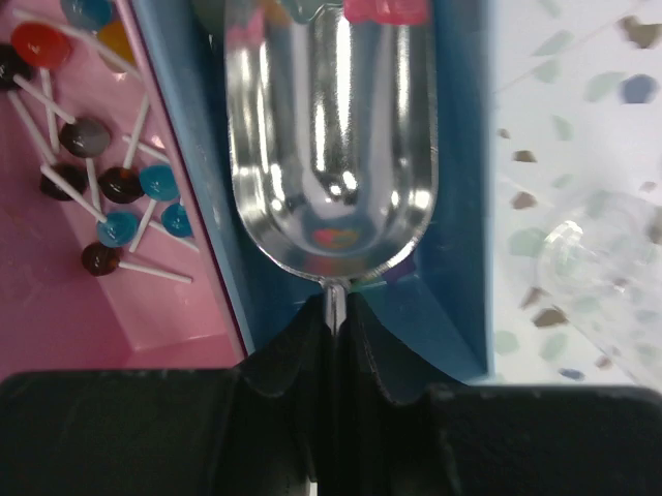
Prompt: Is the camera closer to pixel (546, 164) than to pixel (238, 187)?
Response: no

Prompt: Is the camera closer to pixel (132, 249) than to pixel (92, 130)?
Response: no

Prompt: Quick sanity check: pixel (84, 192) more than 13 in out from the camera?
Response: no

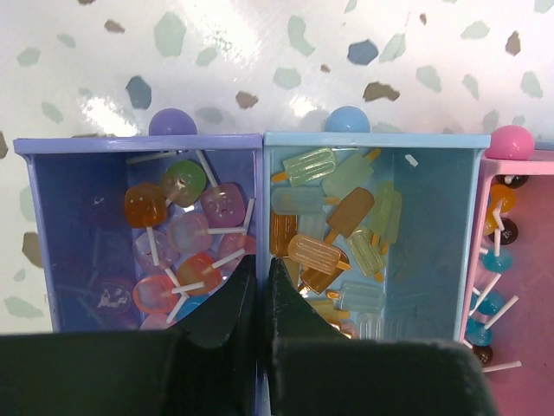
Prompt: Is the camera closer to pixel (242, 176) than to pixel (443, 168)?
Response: no

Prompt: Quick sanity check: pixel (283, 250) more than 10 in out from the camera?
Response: no

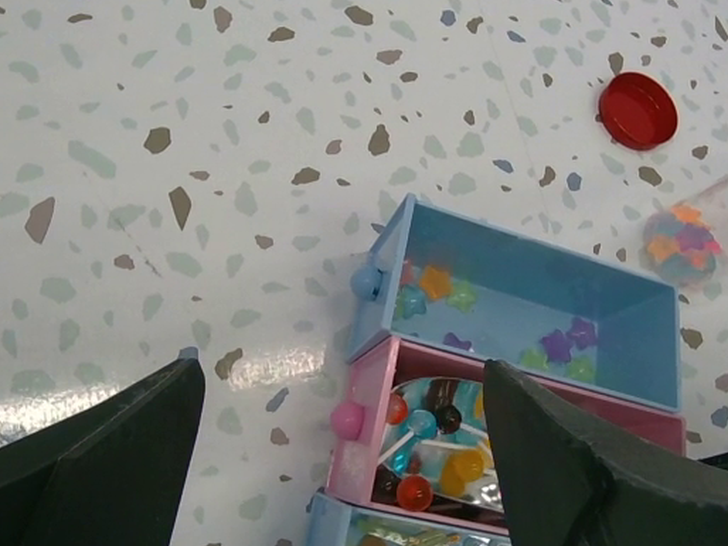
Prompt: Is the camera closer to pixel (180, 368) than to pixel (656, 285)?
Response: yes

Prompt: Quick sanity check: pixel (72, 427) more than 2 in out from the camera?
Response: yes

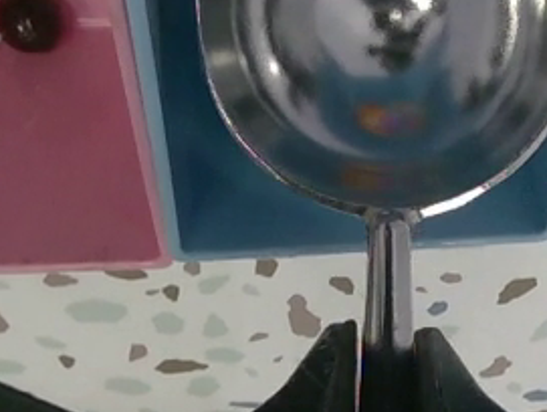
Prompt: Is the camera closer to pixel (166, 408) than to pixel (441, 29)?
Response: no

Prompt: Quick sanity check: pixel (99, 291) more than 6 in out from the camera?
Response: yes

